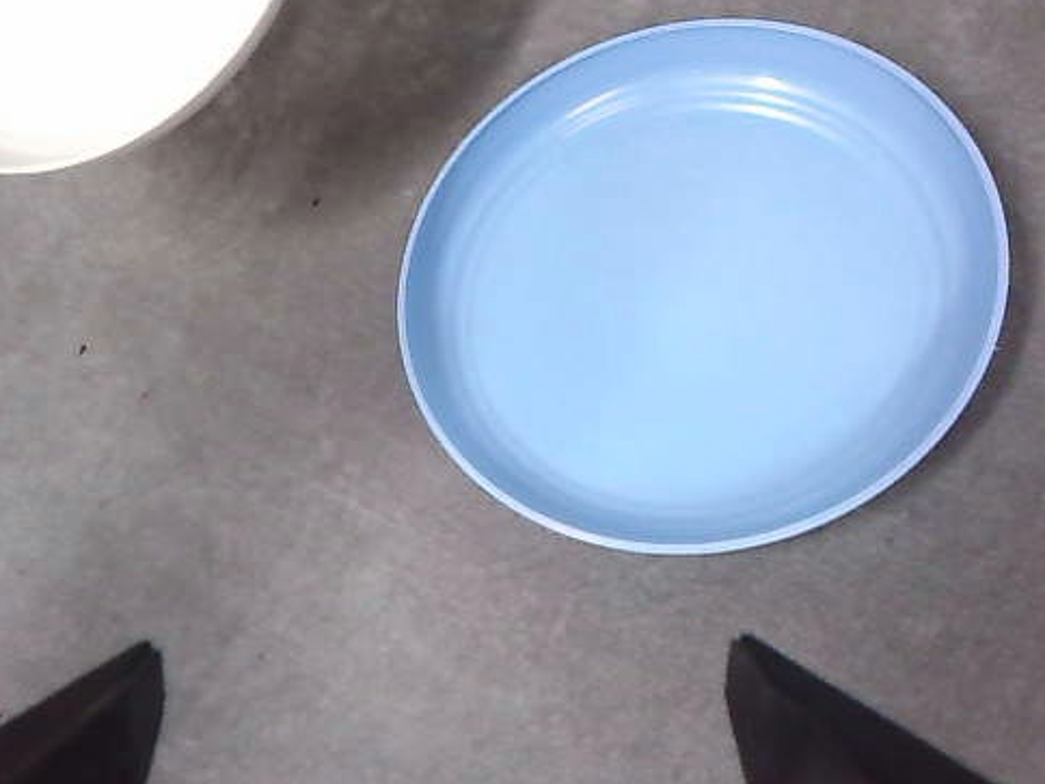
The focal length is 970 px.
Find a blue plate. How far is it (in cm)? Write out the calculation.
Location: (704, 286)
Opposite edges: (400, 287), (1009, 287)
Size in pixels = 1009 − 400 = 609 px
Physical size ≈ 19.9 cm
Depth = focal length × physical size / size in pixels = 970 × 19.9 / 609 = 31.7 cm
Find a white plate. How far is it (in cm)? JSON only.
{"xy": [61, 31], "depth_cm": 38.1}
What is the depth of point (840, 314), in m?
0.330
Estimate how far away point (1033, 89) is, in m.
0.343
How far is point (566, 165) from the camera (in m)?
0.379
